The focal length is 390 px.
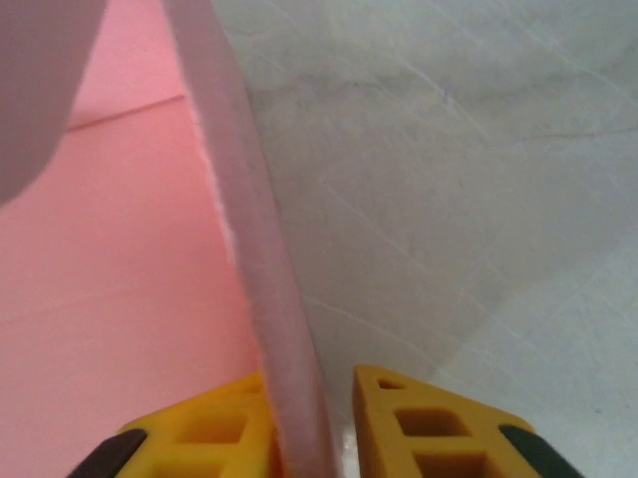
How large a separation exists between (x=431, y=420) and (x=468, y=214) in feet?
0.157

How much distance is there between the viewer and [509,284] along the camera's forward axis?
0.312 feet

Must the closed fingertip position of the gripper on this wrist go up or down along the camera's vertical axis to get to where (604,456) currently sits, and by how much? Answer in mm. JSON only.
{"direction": "down", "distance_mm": 19}

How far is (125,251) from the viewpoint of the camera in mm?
101

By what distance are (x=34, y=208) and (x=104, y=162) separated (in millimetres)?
23

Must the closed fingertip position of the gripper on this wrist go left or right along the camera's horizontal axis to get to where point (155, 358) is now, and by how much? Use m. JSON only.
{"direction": "left", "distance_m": 0.044}

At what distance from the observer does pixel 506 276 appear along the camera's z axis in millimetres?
95

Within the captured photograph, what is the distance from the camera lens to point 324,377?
0.329 ft

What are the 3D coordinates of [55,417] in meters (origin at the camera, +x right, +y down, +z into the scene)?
(-0.071, 0.049, 0.106)

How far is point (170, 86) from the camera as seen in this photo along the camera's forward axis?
0.095 metres

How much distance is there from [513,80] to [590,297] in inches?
2.17

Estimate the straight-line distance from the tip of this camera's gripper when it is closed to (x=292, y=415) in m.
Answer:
0.029

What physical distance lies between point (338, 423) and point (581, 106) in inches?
3.83

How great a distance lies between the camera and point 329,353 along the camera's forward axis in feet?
0.327

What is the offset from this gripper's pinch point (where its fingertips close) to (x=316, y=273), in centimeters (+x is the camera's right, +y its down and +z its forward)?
(-0.1, -2.7, 0.5)

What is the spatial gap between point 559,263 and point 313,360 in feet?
0.209

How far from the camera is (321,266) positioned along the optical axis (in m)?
0.098

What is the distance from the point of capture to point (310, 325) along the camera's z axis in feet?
0.326

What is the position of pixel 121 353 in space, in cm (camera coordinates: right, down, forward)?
(-5.1, 3.0, 10.3)

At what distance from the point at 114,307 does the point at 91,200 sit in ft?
0.093

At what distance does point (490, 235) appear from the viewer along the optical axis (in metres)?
0.094

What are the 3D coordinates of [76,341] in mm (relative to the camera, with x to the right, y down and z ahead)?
(-64, 27, 104)
